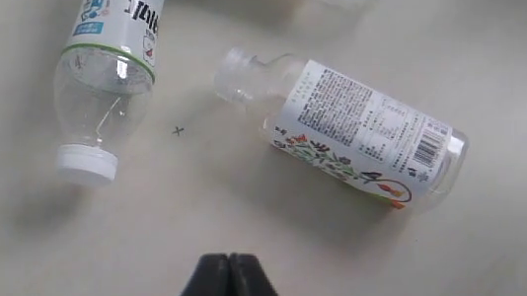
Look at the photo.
Test: the bottle seen at (380, 145) width greater than 9 cm? (yes/no)

no

Length of the bottle seen at (380, 145) (longest side)?

approx. 18.0 cm

Estimate the camera's range to the bottle seen at (380, 145).

approx. 32.8 cm

